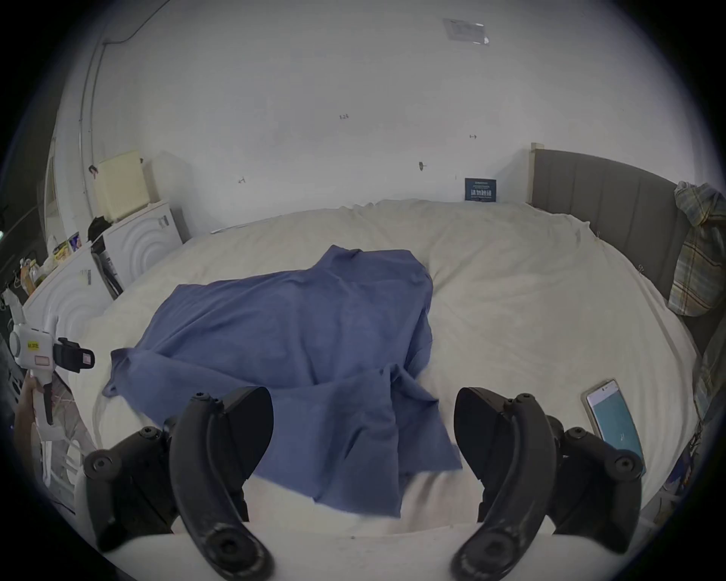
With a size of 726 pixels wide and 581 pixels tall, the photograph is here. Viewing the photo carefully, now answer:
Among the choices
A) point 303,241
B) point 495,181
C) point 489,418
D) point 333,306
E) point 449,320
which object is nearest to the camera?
point 489,418

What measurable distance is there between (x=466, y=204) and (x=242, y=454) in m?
1.02

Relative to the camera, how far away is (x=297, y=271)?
1.449 ft

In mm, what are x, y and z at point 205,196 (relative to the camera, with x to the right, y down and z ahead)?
(-1024, -618, 1070)

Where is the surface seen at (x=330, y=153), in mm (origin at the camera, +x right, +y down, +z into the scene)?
(-160, -673, 908)

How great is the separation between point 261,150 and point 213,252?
24.90 inches

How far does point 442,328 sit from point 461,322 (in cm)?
3.2

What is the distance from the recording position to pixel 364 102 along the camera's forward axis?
0.75 m

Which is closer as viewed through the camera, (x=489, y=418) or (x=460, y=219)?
(x=489, y=418)

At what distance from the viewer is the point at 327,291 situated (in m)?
0.36

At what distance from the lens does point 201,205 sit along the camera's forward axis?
1.11 m

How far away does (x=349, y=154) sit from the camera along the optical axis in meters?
0.91

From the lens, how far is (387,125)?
31.73 inches

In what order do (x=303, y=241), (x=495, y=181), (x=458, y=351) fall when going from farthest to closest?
(x=495, y=181) → (x=303, y=241) → (x=458, y=351)

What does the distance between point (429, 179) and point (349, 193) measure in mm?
406

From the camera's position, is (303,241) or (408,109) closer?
(303,241)

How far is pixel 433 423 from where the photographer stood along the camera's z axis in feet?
0.56

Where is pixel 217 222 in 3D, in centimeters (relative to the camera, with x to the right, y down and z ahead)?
(-96.3, -45.5, 117.0)

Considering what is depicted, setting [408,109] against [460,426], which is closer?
[460,426]

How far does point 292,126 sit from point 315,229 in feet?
2.11

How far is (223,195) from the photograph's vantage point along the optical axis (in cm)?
106.6

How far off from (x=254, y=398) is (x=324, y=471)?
0.12m

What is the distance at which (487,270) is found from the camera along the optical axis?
37.0cm
